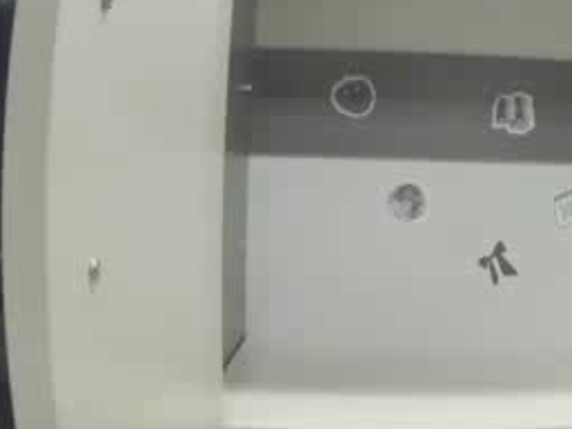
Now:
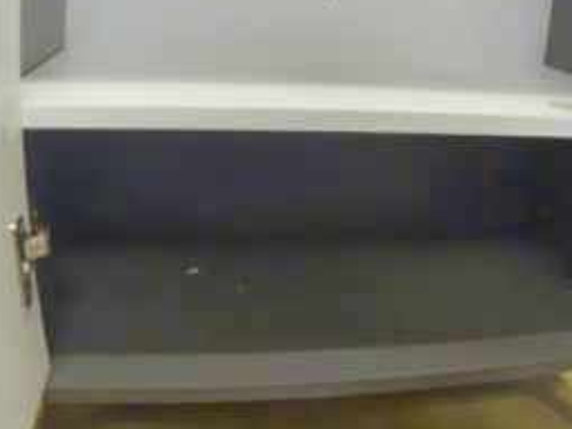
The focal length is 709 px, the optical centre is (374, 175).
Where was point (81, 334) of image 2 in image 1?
out of view
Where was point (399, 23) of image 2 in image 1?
[560, 311]
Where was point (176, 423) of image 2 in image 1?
out of view
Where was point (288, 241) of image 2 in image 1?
out of view
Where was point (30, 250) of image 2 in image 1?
out of view
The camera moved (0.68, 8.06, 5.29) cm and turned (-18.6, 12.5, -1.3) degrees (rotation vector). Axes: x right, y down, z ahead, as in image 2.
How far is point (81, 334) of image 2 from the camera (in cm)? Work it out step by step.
Match in image 1: out of view, so can't triangulate
Depth by eye: about 46.2 cm
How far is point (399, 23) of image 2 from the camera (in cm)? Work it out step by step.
Match in image 1: (560, 311)
Lens distortion: too large to triangulate
Depth by eye: about 65.7 cm
